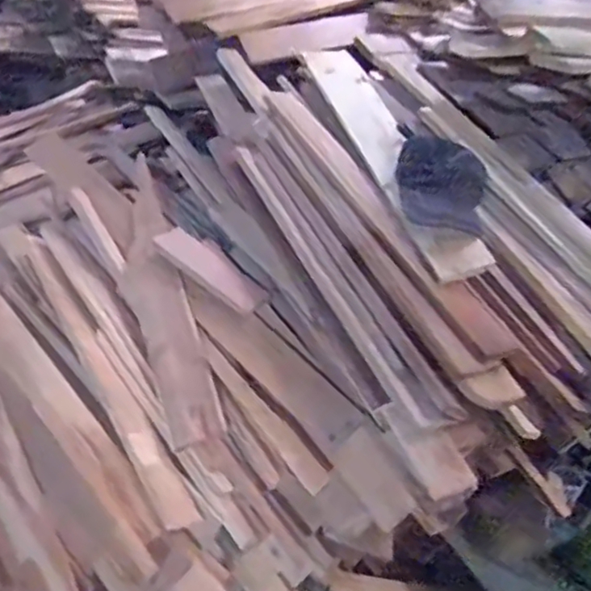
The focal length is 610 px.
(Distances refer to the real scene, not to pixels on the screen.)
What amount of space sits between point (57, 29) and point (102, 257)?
167.1 centimetres

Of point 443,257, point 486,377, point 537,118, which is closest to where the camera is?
point 486,377

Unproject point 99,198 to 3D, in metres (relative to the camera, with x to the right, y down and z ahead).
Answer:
(-0.434, -0.216, 1.368)

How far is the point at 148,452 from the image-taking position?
1030 mm

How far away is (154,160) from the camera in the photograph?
2.027 m

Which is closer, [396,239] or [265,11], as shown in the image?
[396,239]

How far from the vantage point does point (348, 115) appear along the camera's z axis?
121.5 centimetres

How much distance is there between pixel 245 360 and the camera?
1.131m

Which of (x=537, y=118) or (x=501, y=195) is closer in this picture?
(x=501, y=195)

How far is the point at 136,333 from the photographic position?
1.173m

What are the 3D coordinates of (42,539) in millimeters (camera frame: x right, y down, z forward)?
(-391, 378, 947)

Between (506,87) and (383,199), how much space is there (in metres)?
0.441

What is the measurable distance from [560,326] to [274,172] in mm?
598

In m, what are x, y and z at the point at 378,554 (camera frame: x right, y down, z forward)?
(0.167, 0.523, 1.229)

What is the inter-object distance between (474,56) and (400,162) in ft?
1.232

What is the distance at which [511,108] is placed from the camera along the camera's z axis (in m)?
1.338

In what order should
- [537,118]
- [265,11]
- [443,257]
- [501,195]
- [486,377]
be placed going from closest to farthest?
[486,377]
[443,257]
[501,195]
[537,118]
[265,11]

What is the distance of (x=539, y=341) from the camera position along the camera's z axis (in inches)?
40.05

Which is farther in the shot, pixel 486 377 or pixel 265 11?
pixel 265 11

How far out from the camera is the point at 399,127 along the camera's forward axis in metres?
1.177

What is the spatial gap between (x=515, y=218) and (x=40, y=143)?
1.051 m

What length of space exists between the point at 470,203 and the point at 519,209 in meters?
0.102

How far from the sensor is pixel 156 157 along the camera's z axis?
2008 mm
